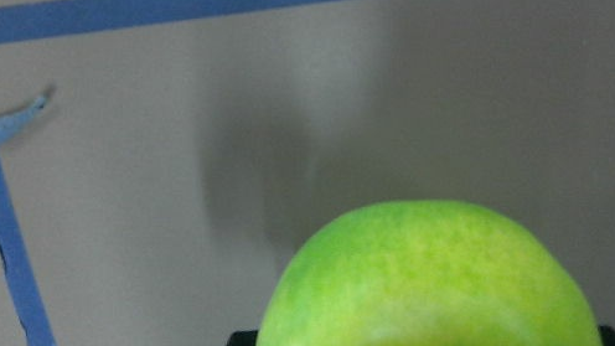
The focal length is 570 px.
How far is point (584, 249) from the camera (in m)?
0.166
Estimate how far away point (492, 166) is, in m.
0.161
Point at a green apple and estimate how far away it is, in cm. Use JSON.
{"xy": [422, 318], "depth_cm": 10.8}
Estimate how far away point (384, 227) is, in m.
0.124
